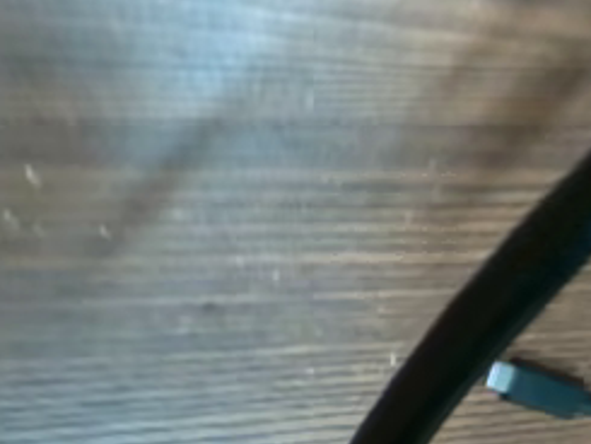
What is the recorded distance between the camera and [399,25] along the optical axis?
189 mm

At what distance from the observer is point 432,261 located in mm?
200

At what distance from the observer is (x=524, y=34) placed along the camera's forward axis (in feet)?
0.649

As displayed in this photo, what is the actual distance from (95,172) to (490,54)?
0.329ft

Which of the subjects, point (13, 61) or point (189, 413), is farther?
point (189, 413)

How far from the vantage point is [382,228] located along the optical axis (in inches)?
7.67

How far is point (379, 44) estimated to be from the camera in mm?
188

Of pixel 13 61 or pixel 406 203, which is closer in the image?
pixel 13 61

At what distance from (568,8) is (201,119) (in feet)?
0.322

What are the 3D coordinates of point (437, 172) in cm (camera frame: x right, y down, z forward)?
(3.6, -1.2, 19.7)

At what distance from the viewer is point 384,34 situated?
7.42 inches

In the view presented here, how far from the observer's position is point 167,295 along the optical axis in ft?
0.602

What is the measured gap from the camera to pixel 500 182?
0.201 m

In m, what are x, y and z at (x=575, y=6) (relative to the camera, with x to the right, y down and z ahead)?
(0.071, -0.055, 0.200)

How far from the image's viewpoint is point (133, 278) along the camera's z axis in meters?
0.181

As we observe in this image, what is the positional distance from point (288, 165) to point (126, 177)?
37 mm

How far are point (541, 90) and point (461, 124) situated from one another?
24mm

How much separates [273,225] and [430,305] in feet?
0.154

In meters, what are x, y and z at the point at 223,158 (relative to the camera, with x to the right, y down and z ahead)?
(-0.017, -0.015, 0.182)

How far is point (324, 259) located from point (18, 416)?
8.0 cm
